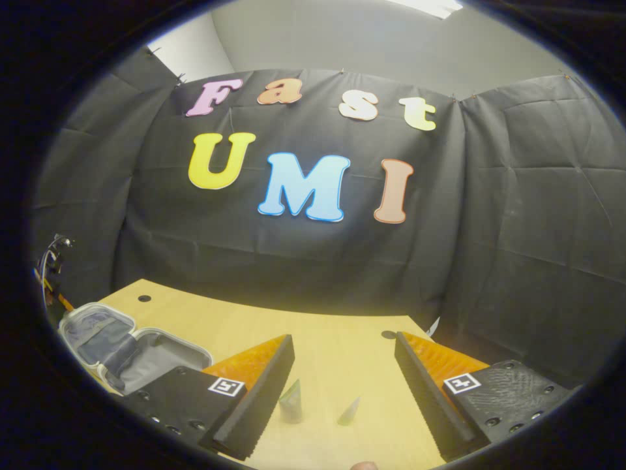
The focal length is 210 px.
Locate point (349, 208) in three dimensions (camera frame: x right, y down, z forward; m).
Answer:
(0.141, -0.119, 0.804)

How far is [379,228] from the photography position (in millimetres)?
804

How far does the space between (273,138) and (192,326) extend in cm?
85.4

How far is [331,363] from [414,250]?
0.62 m

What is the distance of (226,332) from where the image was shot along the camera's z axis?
0.50 meters

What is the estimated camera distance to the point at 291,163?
2.658 ft

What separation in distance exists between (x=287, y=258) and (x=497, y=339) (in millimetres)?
904

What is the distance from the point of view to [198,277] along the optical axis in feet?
2.70

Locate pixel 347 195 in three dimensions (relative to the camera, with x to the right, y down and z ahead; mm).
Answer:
(133, -179, 804)

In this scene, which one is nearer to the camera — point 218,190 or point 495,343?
point 495,343

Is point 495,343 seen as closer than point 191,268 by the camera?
Yes

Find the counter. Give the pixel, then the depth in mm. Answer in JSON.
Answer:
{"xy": [330, 339], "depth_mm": 541}

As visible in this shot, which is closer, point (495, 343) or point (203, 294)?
point (495, 343)

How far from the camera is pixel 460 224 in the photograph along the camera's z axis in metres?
0.77

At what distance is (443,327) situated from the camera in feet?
2.32

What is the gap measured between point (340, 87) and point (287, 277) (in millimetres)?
1077

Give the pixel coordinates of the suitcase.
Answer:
[120, 350]

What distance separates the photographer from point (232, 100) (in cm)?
79.5

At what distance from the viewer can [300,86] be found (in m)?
0.81
